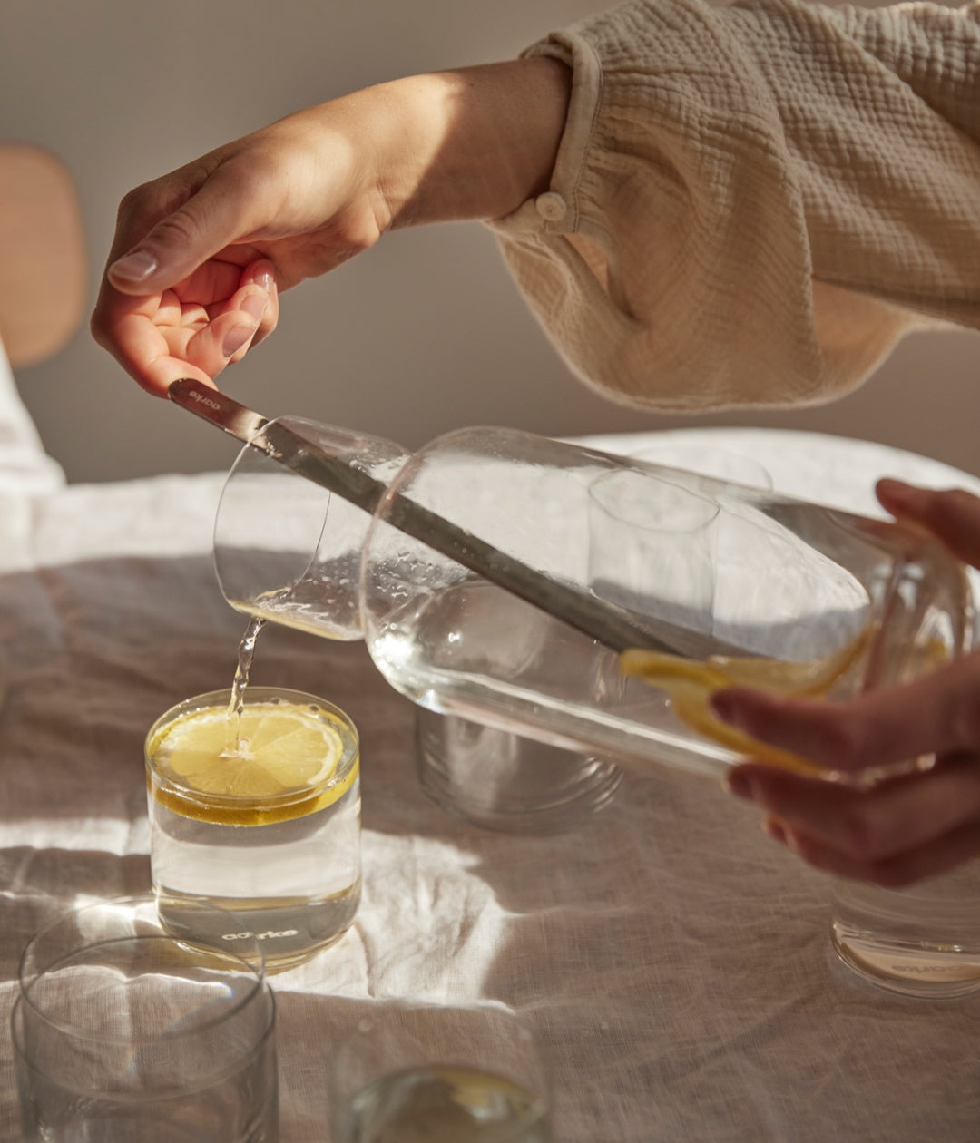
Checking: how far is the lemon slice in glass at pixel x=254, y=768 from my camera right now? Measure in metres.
0.655 m
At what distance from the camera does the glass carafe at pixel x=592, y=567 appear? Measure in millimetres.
611 mm
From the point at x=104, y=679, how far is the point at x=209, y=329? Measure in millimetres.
185 mm
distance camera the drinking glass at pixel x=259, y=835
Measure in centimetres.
63.9 cm
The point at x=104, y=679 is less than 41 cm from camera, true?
No
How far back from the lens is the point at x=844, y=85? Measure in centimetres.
81.8 cm
